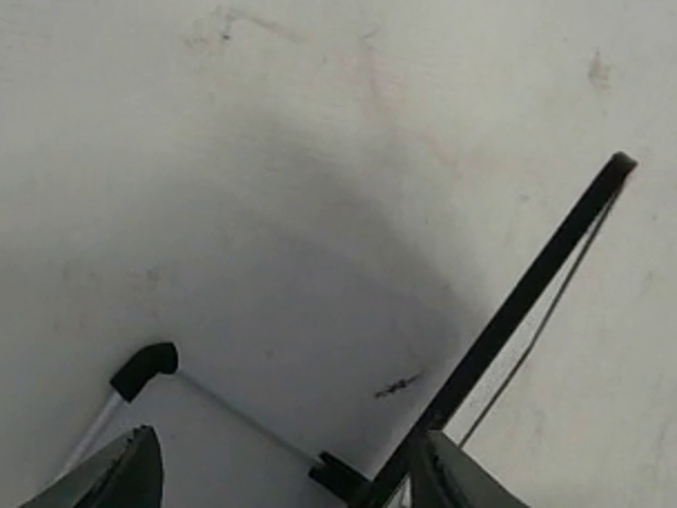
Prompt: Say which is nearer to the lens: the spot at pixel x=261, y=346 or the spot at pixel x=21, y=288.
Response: the spot at pixel x=21, y=288

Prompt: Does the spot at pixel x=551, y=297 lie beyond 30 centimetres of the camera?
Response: yes

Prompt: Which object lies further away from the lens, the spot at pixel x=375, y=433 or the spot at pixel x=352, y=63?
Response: the spot at pixel x=375, y=433

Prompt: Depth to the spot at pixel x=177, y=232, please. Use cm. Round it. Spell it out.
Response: thirty-one centimetres

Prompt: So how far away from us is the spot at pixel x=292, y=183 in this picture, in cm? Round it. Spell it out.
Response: thirty-three centimetres

